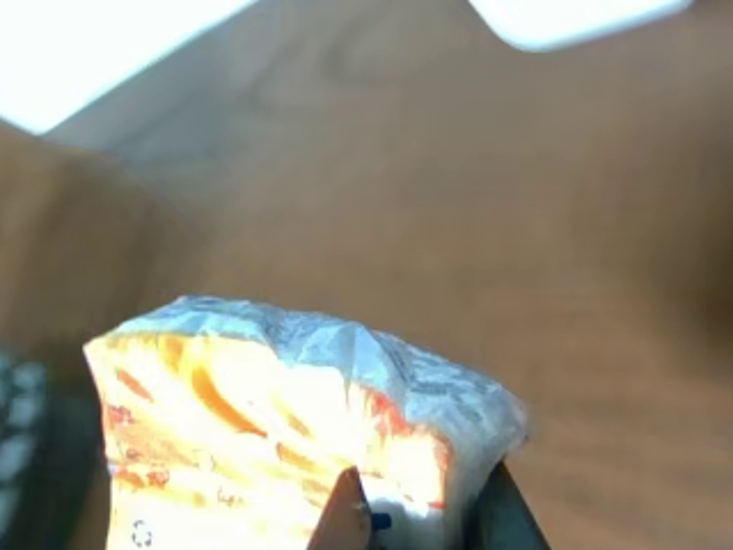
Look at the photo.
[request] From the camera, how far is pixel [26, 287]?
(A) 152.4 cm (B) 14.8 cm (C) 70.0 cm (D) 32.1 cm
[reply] (C)
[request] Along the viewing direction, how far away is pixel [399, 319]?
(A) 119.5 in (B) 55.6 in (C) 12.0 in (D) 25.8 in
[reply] (C)
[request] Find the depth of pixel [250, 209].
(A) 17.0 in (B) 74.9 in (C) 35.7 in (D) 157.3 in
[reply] (A)
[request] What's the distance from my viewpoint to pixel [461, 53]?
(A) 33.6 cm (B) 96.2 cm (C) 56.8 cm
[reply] (A)
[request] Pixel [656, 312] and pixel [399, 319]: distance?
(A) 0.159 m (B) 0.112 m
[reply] (B)
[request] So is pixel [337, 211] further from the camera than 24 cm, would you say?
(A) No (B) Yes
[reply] (B)
